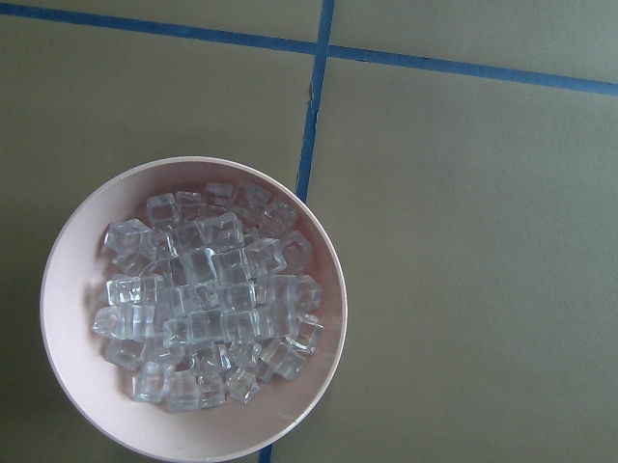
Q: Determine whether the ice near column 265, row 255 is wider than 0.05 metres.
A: no
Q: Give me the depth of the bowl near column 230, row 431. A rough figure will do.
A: ~0.33 metres
